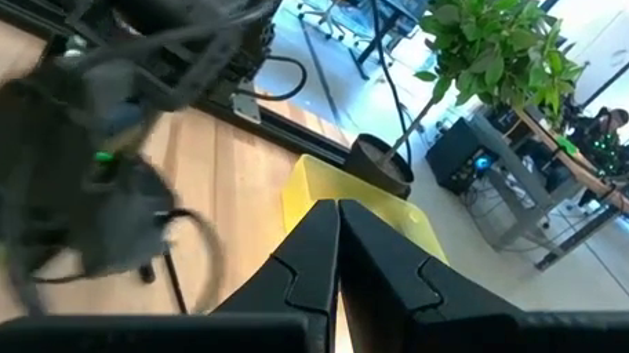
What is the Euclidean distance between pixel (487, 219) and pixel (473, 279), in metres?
Straight line: 0.97 m.
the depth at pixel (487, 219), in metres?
It's 3.80 m away.
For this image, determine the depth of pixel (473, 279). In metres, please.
2.98 m or so.
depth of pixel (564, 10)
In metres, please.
Somewhere near 4.78 m.
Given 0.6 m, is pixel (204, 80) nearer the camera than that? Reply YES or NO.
YES
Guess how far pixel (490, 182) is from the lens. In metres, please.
3.94 m.
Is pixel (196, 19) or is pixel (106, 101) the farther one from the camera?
I think pixel (196, 19).
